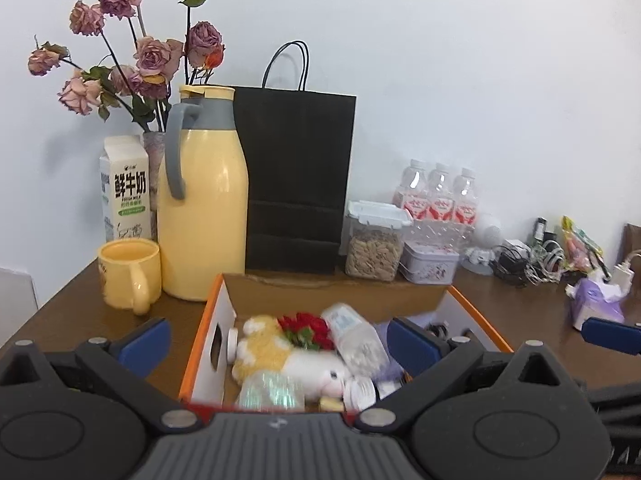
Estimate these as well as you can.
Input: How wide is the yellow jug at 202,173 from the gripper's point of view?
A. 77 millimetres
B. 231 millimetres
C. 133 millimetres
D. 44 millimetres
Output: C.
